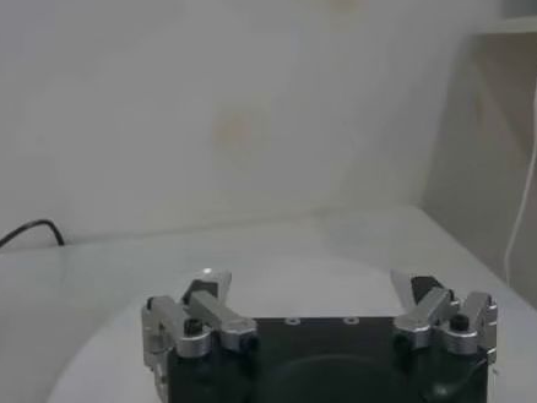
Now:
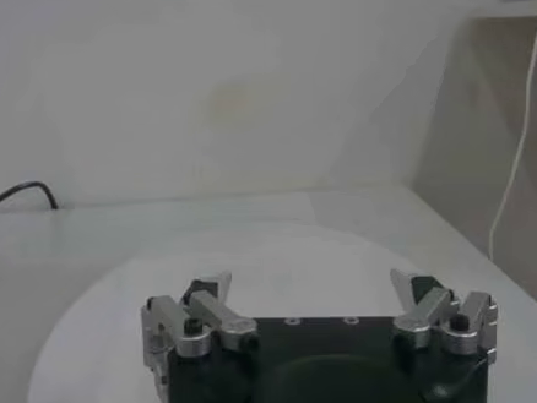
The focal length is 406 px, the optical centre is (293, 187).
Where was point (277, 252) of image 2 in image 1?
[285, 285]
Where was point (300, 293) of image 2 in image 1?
hidden
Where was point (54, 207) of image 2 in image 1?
[61, 244]
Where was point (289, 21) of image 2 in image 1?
[290, 48]
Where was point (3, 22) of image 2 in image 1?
[7, 64]
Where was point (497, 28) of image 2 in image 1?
[500, 45]
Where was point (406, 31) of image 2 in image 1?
[408, 52]
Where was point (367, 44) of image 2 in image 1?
[369, 67]
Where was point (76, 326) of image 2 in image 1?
[79, 374]
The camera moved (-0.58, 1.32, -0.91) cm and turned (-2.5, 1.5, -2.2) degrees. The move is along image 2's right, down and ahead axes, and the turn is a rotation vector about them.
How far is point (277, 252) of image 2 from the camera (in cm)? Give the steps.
Match in image 1: (285, 285)
Lens distortion: small
Corrected for the turn = (285, 285) rotated by (2.5, -1.5, 2.2) degrees = (271, 266)
Parallax in y = 266 - 252 = 14 px
Pixels from centre = 266 - 187 = 79 px
Depth = (focal length * move down - pixels from centre * move ahead) / parallax = (406 * 1.32 - 79 * (-0.91)) / 14 = (535.92 - (-71.89)) / 14 = 607.81 / 14 = 43.4 cm
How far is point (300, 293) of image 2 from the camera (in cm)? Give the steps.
Match in image 1: hidden, so can't triangulate
Depth by eye: about 38.4 cm
